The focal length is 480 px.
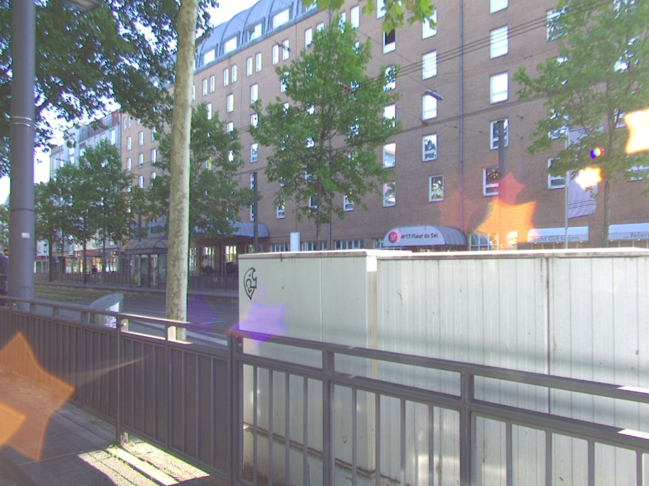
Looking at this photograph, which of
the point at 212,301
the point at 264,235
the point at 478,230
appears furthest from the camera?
the point at 264,235

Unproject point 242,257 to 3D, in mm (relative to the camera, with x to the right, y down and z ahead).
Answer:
(-525, 96, 3089)

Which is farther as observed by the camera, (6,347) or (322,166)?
(322,166)

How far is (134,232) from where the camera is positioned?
41103 millimetres

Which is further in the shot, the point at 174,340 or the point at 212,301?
the point at 212,301

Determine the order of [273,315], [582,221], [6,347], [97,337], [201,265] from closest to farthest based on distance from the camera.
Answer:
[6,347], [97,337], [273,315], [582,221], [201,265]

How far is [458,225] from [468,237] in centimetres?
101

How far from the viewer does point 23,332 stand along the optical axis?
517 centimetres

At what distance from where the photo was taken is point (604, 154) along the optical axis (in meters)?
12.4

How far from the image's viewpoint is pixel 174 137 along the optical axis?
423cm

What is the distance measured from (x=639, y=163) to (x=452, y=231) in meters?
18.9

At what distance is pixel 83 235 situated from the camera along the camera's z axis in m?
42.7

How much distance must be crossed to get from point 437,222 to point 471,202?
2.66m

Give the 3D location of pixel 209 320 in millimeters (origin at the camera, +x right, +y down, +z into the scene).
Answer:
(-3651, 2397, 15273)

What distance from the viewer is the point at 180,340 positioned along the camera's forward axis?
378 inches

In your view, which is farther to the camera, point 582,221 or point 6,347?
point 582,221

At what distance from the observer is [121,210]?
39.3 m

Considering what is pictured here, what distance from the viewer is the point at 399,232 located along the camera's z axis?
30.9m

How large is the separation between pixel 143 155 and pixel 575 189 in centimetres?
5305

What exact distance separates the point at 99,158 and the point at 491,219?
29857mm

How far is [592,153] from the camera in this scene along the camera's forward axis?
41.9 feet

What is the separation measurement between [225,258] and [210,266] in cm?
263

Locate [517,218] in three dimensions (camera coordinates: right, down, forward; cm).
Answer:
(1135, -139, 2843)
